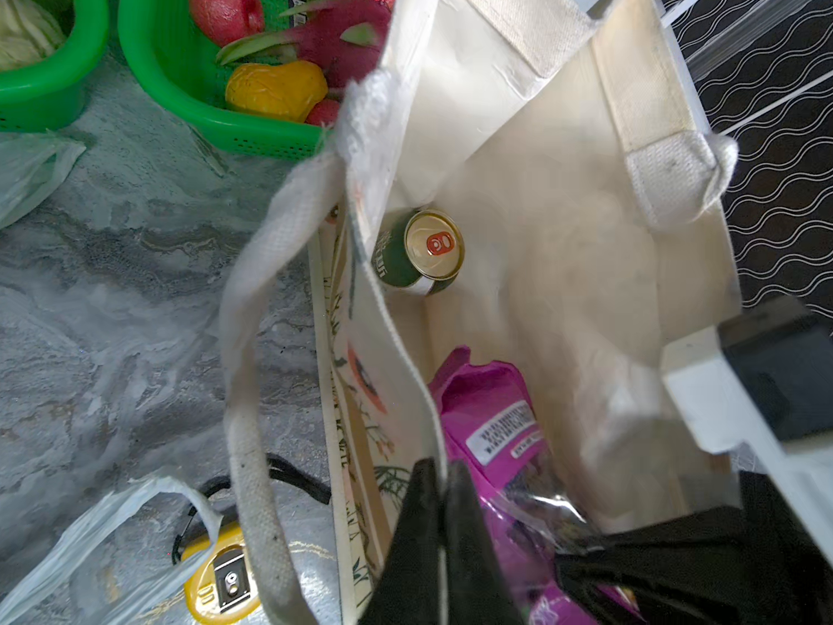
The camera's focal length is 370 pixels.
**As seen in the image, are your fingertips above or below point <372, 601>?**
above

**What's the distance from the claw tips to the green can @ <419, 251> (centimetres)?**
about 20.3 centimetres

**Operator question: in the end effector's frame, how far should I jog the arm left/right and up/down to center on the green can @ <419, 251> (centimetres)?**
1.7 centimetres to the left; 2.8 centimetres down

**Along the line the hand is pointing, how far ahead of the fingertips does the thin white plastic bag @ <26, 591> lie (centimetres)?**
about 6.1 centimetres

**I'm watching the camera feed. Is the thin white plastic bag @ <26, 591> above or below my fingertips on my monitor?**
below

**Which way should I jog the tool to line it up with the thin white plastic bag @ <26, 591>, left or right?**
left

